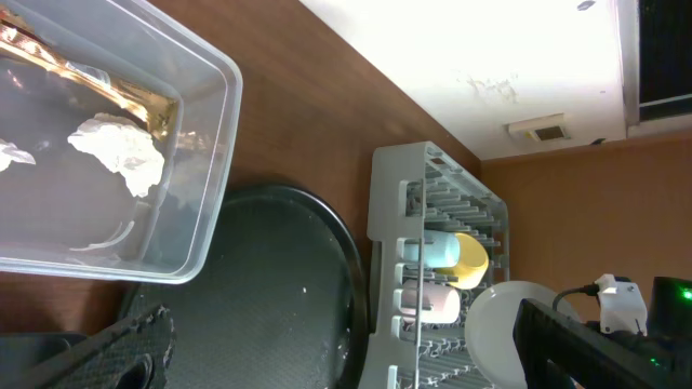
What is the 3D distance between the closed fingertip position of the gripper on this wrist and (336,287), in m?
0.444

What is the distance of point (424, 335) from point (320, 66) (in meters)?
0.460

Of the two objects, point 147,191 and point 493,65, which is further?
point 493,65

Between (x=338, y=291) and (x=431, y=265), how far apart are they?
0.180 metres

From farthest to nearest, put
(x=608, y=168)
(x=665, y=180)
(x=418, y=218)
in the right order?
(x=608, y=168), (x=665, y=180), (x=418, y=218)

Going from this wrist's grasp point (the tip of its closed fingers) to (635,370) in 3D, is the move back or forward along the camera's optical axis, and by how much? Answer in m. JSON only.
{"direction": "back", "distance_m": 0.035}

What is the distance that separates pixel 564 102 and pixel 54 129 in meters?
0.853

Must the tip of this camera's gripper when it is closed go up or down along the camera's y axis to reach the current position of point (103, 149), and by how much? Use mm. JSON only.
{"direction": "up", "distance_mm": 70}

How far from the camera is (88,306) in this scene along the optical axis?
29.0cm

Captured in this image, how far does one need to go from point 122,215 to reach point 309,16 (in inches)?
15.73

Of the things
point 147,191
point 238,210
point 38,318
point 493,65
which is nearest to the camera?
point 38,318

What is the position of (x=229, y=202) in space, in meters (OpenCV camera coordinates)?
(-0.131, 0.008, 0.393)

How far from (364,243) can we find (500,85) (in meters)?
0.428

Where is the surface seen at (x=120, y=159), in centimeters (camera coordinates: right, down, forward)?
(-18.8, -3.0, 29.0)

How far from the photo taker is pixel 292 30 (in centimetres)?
50.7

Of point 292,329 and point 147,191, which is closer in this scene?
point 147,191

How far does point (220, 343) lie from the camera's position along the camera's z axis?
14.77 inches

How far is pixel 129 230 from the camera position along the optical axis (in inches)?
12.29

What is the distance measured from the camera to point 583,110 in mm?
772

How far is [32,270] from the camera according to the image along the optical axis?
21.3cm

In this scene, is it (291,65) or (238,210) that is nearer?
(238,210)

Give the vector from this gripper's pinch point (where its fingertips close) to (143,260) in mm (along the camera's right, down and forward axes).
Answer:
(-181, 25, 216)

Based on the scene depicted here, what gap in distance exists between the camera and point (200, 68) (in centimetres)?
29.8

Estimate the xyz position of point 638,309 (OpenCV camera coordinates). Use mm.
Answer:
(389, 152, 462)

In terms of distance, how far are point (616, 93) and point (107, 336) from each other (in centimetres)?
89.9

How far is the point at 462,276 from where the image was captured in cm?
67.0

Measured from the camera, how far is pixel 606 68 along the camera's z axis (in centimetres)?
63.1
